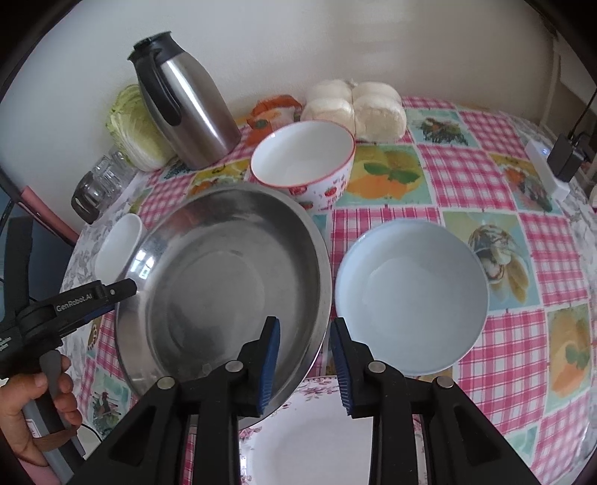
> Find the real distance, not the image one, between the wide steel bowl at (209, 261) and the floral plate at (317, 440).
20.1 centimeters
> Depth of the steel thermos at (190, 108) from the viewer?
26.6 centimeters
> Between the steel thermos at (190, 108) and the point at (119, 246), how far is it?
24.4 centimeters
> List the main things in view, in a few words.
Bowls, metal basin, plate, jug, cabbage, bread, grippers
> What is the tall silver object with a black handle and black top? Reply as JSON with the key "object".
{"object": "thermos jug"}
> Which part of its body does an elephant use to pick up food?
Its trunk
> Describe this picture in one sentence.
A black gripper reaches over a table with a patterned cloth holding several dishes, food and a jug, while a hand holds another gripper at the left.
